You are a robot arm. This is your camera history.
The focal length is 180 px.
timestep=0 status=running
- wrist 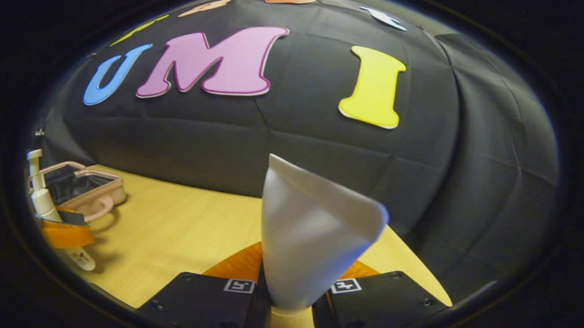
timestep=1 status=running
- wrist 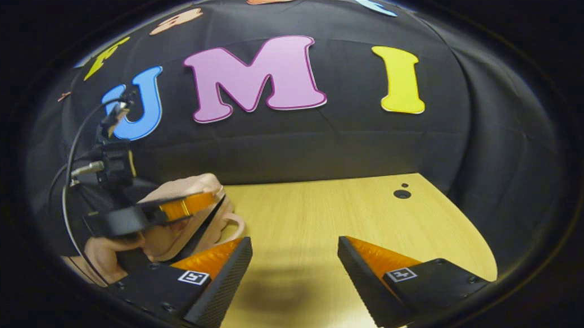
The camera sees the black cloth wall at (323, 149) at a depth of 0.52 meters.
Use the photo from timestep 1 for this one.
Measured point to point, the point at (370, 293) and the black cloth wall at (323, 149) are 0.47 meters apart.
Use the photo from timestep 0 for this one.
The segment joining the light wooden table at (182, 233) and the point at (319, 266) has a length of 0.29 meters.
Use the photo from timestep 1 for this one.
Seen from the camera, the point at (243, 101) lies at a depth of 0.44 meters.
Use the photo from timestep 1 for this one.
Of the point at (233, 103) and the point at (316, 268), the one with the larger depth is the point at (233, 103).
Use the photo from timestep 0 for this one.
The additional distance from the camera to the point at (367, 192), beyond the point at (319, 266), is 0.38 meters.
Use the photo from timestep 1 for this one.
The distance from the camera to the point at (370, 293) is 0.07 meters.
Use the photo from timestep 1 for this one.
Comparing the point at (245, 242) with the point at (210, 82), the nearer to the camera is the point at (245, 242).
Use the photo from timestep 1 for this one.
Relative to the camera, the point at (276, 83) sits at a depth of 0.42 meters.
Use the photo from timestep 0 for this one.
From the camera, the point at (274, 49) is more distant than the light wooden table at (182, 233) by 0.09 meters.
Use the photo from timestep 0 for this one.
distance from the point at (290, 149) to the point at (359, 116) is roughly 0.18 meters
